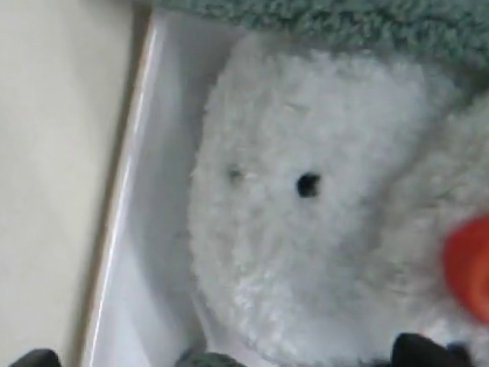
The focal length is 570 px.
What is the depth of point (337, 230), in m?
0.17
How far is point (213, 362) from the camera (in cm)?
27.5
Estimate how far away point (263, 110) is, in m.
0.18
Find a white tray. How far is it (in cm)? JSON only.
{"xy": [146, 324], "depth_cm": 27.2}
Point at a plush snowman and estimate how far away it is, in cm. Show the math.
Position in the image: (313, 129)
Opposite edges: (252, 347), (352, 53)
Apparent size = sqrt((352 - 252)^2 + (347 - 53)^2) = 311 px
Real size ≈ 9.9 cm
Distance = focal length * real size / apparent size = 570 * 9.9 / 311 = 18.1 cm
